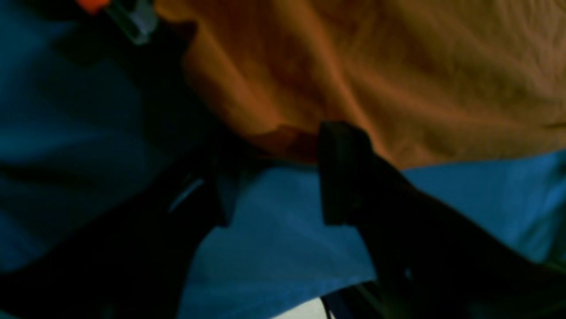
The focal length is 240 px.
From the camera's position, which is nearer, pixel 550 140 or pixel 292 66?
pixel 292 66

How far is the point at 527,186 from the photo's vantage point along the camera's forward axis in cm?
20.6

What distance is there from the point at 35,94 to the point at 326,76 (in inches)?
4.56

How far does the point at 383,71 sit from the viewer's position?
0.130 metres

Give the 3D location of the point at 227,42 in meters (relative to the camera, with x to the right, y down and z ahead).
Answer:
(-0.027, -0.052, 0.105)

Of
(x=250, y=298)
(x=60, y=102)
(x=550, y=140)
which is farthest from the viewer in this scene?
(x=550, y=140)

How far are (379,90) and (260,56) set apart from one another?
6.6 centimetres

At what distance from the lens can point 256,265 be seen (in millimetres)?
132

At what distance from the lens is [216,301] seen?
128mm

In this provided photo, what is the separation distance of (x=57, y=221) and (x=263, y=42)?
0.376 ft

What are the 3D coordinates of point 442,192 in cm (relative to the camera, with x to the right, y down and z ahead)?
(10.9, 2.1, 16.9)

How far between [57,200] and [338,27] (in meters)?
0.148

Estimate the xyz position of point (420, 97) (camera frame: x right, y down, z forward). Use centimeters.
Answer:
(7.8, -3.8, 14.1)

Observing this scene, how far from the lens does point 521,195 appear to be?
0.205 m

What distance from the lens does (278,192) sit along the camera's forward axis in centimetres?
13.0

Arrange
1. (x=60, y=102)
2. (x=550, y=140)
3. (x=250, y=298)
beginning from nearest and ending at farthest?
(x=60, y=102)
(x=250, y=298)
(x=550, y=140)

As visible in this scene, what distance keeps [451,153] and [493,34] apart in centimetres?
7.7

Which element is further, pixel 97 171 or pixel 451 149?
pixel 451 149

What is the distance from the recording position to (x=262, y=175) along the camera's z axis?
12.5 cm

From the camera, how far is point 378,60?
0.128 meters

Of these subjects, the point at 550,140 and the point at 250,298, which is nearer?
the point at 250,298

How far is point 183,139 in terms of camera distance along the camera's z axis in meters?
0.108
